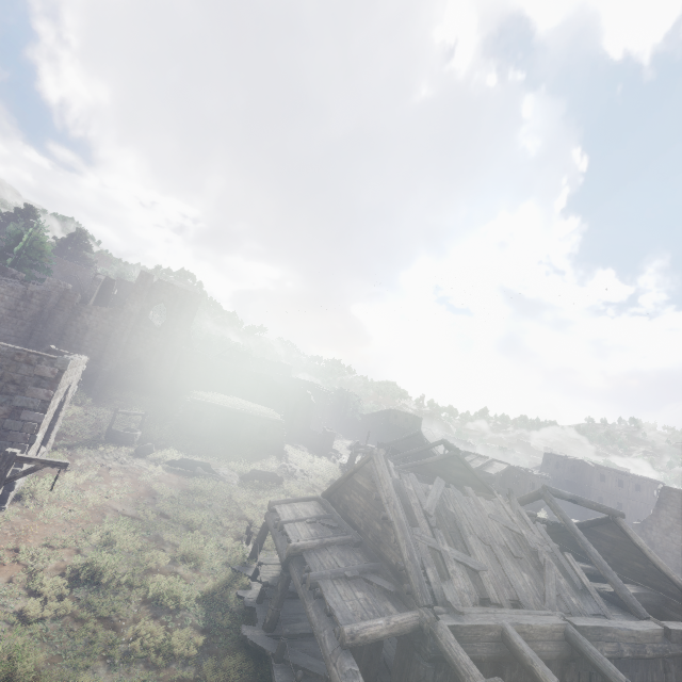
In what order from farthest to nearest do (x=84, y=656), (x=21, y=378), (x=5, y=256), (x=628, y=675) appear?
(x=5, y=256) → (x=21, y=378) → (x=628, y=675) → (x=84, y=656)

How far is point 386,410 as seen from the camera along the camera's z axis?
77812 mm

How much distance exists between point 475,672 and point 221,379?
32.7m

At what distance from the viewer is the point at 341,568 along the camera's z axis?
1047 cm

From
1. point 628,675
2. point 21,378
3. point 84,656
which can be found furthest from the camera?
point 21,378

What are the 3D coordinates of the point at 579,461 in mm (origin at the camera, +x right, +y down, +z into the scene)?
(31954, 16227, 45750)

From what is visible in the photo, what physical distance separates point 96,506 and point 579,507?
52956 mm

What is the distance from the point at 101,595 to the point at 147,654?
269 cm

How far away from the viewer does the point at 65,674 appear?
7836 mm

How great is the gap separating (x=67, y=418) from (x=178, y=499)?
420 inches

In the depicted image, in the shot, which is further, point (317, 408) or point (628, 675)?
point (317, 408)

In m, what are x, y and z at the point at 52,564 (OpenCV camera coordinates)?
(-9.30, 7.20, 11.00)

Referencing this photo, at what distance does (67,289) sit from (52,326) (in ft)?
11.3

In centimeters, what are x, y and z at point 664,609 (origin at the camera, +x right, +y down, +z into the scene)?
(1383, 1146, 1459)

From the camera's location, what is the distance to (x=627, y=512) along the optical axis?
42.2 meters

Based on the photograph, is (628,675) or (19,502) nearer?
(628,675)

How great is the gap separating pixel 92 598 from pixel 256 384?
28.1 metres

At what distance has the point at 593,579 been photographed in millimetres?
17250

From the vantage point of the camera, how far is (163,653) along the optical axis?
941 cm

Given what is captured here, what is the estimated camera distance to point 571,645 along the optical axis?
945 centimetres

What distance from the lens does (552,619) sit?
389 inches

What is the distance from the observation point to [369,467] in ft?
44.2
